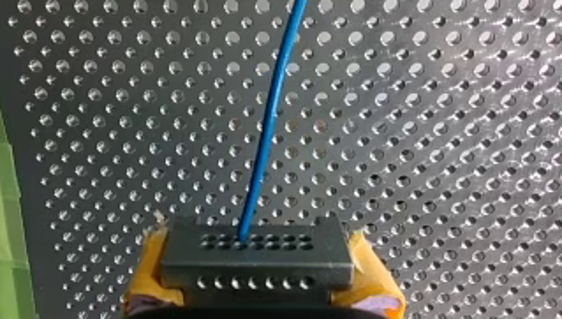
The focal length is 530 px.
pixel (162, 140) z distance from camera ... 38.2 cm
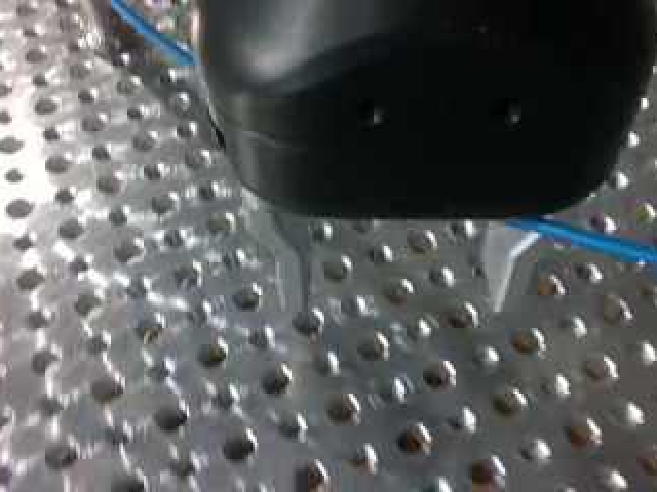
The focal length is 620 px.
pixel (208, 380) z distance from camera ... 17.2 cm
